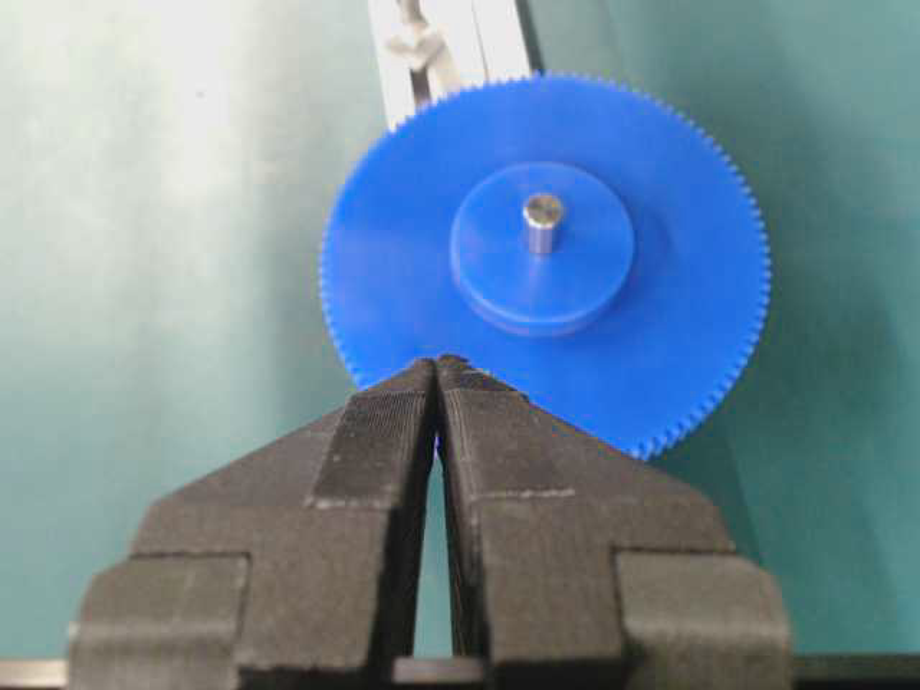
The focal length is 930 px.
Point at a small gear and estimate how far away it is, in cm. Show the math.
Position in the image: (551, 230)
Edge pixels: (337, 197), (767, 306)
Span in pixels = √((767 − 337)² + (306 − 197)²) = 444 px
Real span ≈ 14.4 cm
Depth = focal length × real span / span in pixels = 930 × 14.4 / 444 = 30.2 cm
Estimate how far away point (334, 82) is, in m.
0.398
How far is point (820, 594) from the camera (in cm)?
30.8
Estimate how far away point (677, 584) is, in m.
0.074
